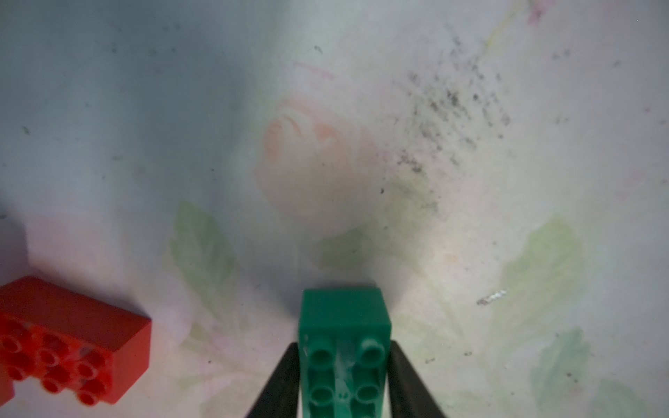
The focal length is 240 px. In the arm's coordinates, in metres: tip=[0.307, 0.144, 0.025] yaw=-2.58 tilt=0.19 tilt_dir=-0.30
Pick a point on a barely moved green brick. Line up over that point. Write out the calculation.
Barely moved green brick: pixel (344, 315)
Where the gripper would land: (339, 350)
Gap right in the picture: about 0.002 m
Gap up in the picture: about 0.021 m
Picture right, in the arm's axes = (cos(yaw), sin(yaw)) = (cos(-2.58), sin(-2.58)) = (-0.846, -0.533)
Picture up, in the arm's axes = (-sin(yaw), cos(yaw)) = (0.533, -0.846)
Move = gap right * picture right + gap up * picture up = 0.002 * (-0.846, -0.533) + 0.021 * (0.533, -0.846) = (0.010, -0.019) m
Target = tip + move = (0.307, 0.144) + (0.010, -0.019) = (0.317, 0.125) m
Length of the move = sqrt(0.010^2 + (-0.019)^2) = 0.021 m
Lined up to begin with (within 0.02 m)? 0.021 >= 0.02, so no
